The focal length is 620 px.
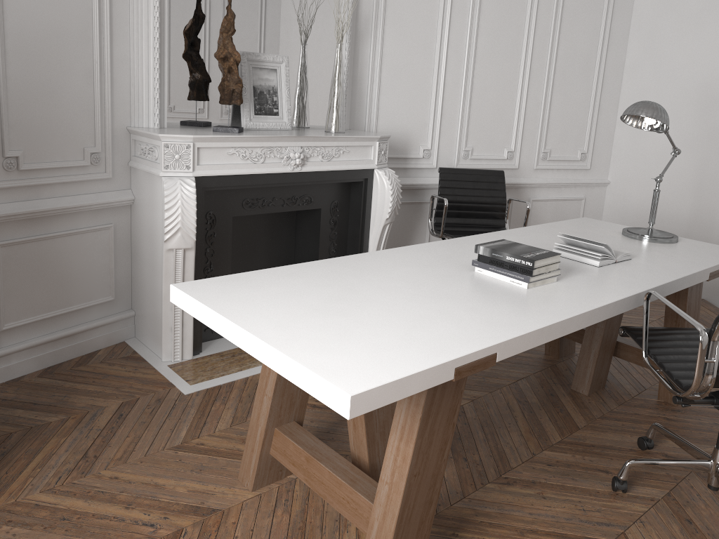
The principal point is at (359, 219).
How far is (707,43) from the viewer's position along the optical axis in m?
4.64

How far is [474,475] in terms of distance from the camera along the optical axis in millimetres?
2359

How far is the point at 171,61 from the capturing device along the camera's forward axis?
127 inches

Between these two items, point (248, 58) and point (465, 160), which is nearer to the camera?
point (248, 58)

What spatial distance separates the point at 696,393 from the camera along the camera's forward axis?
80.0 inches

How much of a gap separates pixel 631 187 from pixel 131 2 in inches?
160

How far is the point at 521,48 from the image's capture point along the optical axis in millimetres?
4632

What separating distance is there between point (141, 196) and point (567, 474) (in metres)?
2.34

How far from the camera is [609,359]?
3148mm

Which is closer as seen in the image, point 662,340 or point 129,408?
point 662,340

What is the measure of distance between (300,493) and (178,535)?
0.43 meters

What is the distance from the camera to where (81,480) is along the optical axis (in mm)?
2179

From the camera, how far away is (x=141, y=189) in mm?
3156

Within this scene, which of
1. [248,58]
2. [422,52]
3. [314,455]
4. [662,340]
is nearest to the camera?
[314,455]

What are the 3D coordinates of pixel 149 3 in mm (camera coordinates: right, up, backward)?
(-1044, 1072, -3080)

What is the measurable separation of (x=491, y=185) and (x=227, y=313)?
2872mm

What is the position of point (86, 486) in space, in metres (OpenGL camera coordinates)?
(-0.95, -0.93, -2.15)

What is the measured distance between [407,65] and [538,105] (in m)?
1.21

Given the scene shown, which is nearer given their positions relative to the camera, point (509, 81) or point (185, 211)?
point (185, 211)

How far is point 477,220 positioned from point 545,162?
1.03 meters

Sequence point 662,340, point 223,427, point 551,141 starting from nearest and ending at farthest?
point 662,340
point 223,427
point 551,141

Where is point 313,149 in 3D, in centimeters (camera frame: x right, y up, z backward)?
(-26, 39, -348)

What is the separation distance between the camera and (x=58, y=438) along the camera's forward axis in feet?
7.94
